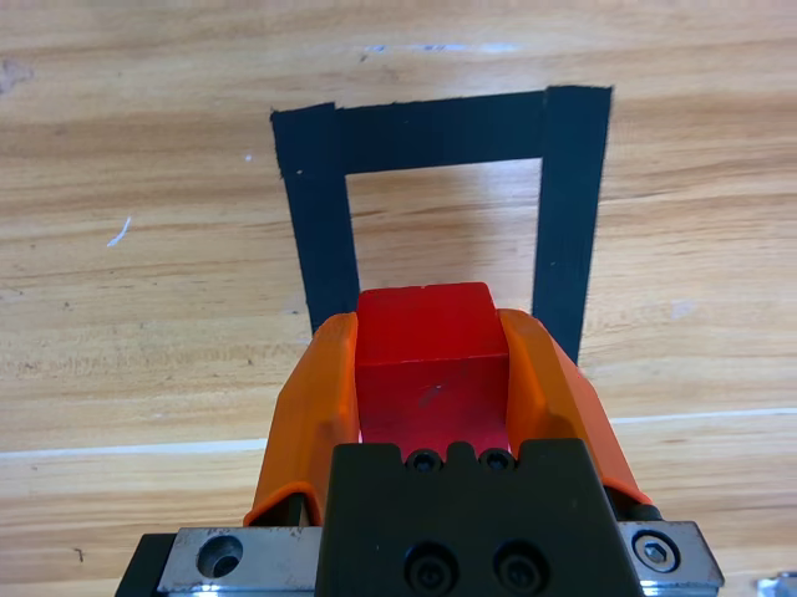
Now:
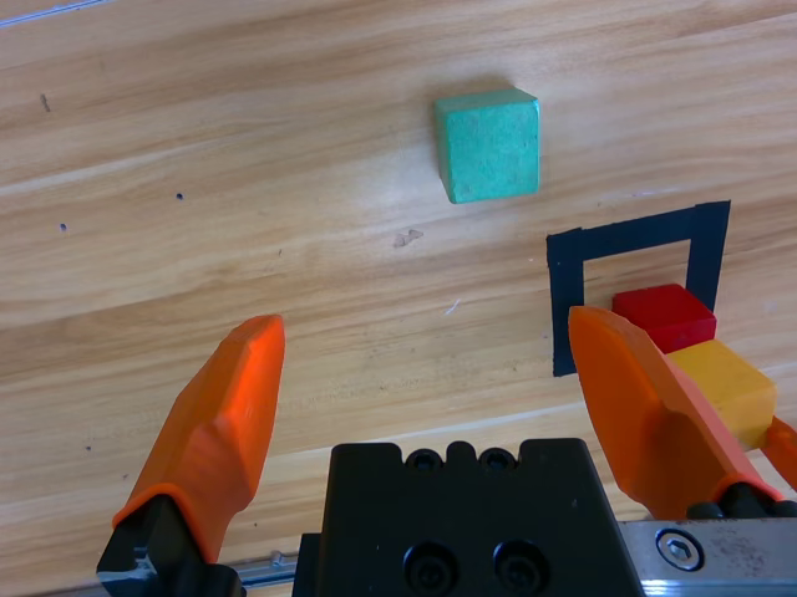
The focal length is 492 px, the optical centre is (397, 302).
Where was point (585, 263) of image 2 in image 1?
[350, 179]
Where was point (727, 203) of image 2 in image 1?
[607, 92]
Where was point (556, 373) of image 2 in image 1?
hidden
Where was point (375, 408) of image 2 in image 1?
[27, 399]
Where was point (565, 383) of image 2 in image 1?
hidden
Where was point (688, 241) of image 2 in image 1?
[536, 163]
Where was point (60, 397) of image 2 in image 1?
out of view
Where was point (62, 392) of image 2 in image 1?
out of view
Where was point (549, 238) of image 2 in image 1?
[276, 117]
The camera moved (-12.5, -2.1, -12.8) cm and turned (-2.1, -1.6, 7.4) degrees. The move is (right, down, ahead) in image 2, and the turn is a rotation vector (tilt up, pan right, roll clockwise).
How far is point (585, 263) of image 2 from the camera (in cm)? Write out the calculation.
In image 1: (350, 179)
Lens distortion: small
Corrected for the turn = (350, 179) rotated by (2.1, 1.6, -7.4) degrees = (347, 166)
Shift in x = 347 - 585 = -238 px
Pixels from centre = 347 - 397 = -50 px
Depth = (focal length × move right - pixels from centre × move ahead) / shift = (492 × (-12.5) - (-50) × (-12.8)) / (-238) = (-6150 - 640) / (-238) = -6790 / (-238) = 28.5 cm
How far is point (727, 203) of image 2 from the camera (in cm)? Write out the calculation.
In image 1: (607, 92)
Lens distortion: small
Corrected for the turn = (607, 92) rotated by (2.1, 1.6, -7.4) degrees = (596, 41)
Shift in y = 41 - 203 = -162 px
Pixels from centre = 41 - 302 = -261 px
Depth = (focal length × move down - pixels from centre × move ahead) / shift = (492 × (-2.1) - (-261) × (-12.8)) / (-162) = (-1033.2 - 3340.8) / (-162) = -4374 / (-162) = 27.0 cm
